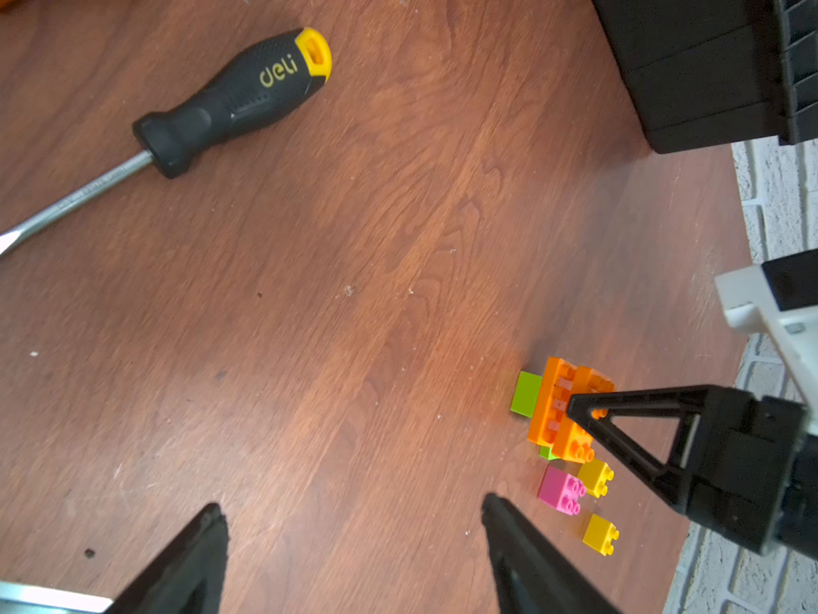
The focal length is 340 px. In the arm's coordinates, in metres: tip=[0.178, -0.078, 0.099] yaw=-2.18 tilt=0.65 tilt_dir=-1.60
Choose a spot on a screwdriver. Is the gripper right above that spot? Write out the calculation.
Screwdriver: pixel (276, 73)
Where the gripper would land: (259, 395)
Offset right in the picture ≈ 0.005 m
Offset up in the picture ≈ 0.135 m
Picture right, in the arm's axes = (cos(yaw), sin(yaw)) = (cos(-2.18), sin(-2.18)) = (-0.572, -0.820)
Picture up, in the arm's axes = (-sin(yaw), cos(yaw)) = (0.820, -0.572)
Move = offset right * picture right + offset up * picture up = 0.005 * (-0.572, -0.820) + 0.135 * (0.820, -0.572) = (0.108, -0.081) m
Target = tip + move = (0.178, -0.078) + (0.108, -0.081) = (0.286, -0.159) m
Length of the move = sqrt(0.108^2 + (-0.081)^2) = 0.135 m
Lined up (within 0.02 m)? 0.135 >= 0.02, so no
